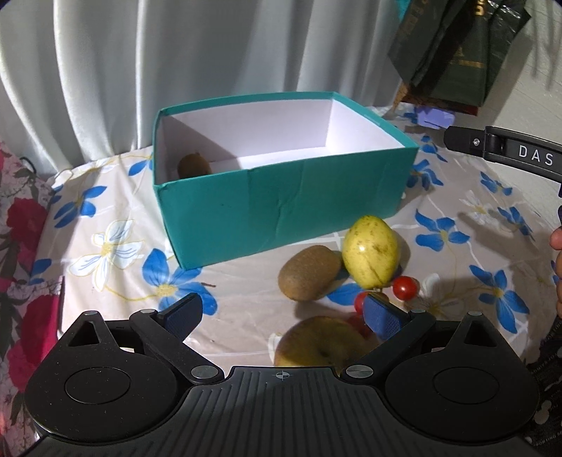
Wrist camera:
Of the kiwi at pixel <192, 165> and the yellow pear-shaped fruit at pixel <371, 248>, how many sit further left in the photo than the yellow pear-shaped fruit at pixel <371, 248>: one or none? One
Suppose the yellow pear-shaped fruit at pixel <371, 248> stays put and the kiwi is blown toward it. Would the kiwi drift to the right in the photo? Yes
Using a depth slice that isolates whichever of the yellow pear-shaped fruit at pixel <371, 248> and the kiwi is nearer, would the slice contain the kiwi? No
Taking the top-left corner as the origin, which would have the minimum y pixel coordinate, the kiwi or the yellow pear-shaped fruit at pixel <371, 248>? The kiwi
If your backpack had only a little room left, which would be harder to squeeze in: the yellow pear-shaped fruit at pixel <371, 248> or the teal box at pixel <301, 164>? The teal box
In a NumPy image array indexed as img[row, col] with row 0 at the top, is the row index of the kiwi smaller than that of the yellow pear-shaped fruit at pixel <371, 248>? Yes
